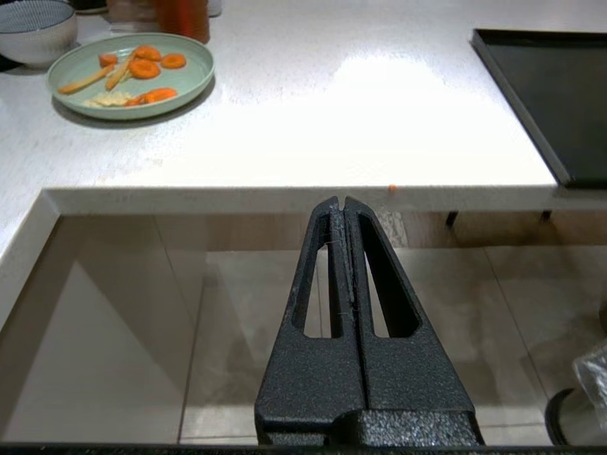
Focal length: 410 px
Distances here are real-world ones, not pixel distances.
How far off is the spot at pixel (327, 176) from the spot at pixel (357, 67)? Roughly 24.7 centimeters
Could you check which is nearer to the camera, the spot at pixel (368, 181) or the spot at pixel (128, 55)? The spot at pixel (368, 181)
Compute the depth of the spot at pixel (357, 67) in camera coordinates. Roughly 58.7 centimeters
